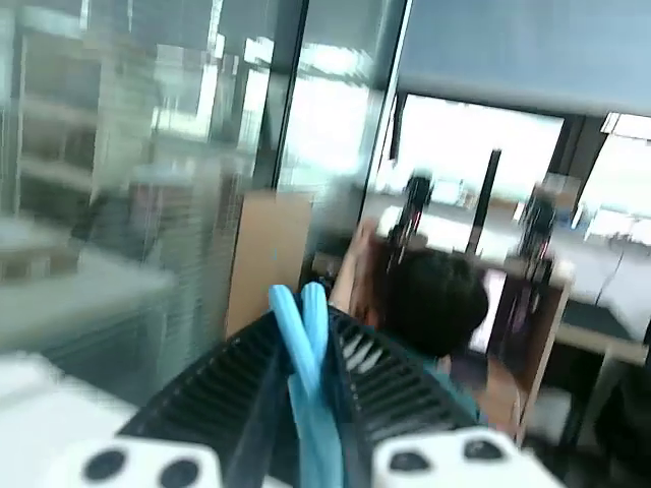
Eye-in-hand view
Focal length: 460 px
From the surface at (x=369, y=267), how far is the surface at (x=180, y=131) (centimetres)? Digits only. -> 61.5
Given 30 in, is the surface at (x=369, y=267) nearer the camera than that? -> no
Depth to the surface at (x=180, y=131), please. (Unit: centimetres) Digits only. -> 96.5
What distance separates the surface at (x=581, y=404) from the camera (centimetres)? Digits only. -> 189.8
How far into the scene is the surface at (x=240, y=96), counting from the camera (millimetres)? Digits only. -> 1095
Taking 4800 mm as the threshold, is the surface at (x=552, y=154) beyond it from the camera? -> no
